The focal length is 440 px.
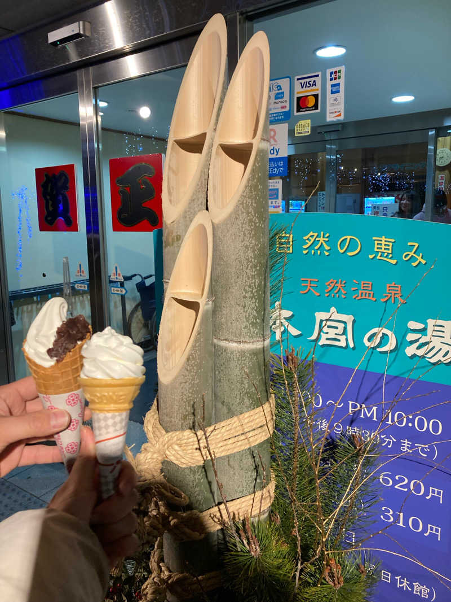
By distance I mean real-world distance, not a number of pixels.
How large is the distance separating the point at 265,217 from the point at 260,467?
62cm

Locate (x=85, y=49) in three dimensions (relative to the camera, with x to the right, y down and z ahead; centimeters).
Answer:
(-70, -126, 220)

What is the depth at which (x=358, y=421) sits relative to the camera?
63.7 inches

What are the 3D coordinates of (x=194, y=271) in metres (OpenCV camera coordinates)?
(-0.07, -0.07, 1.01)

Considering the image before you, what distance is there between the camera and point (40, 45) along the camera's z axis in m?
2.40

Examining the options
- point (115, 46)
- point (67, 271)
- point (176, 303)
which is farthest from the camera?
point (67, 271)

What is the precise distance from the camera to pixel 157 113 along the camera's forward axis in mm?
2143

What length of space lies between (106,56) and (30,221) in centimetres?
121

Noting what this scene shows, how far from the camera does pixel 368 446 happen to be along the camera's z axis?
1073mm

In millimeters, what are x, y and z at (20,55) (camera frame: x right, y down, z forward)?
(-1175, -1408, 2521)

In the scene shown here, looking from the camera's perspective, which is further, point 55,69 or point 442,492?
point 55,69

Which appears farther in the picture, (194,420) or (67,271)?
(67,271)

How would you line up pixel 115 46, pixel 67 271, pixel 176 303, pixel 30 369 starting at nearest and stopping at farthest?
pixel 30 369, pixel 176 303, pixel 115 46, pixel 67 271

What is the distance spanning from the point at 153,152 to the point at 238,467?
64.2 inches

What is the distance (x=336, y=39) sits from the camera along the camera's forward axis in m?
1.56

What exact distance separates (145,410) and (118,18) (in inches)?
80.7

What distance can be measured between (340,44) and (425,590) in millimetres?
1960

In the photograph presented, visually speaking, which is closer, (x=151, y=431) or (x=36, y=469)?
(x=151, y=431)

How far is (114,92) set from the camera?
88.8 inches

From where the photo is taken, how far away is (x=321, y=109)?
1.60 m

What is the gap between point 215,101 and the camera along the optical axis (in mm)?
1061

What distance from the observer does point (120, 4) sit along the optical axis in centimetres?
201

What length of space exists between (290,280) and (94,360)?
1.16 m
